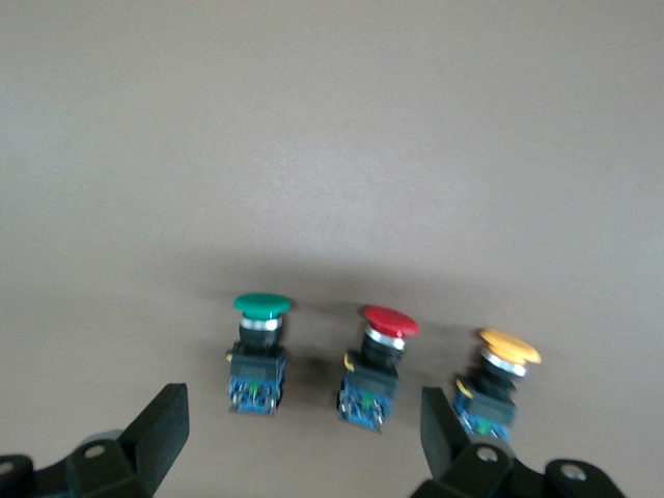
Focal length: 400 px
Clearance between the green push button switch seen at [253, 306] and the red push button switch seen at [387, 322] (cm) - 5.2 cm
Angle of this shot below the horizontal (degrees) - 87°
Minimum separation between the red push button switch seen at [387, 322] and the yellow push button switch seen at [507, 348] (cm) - 4.7 cm
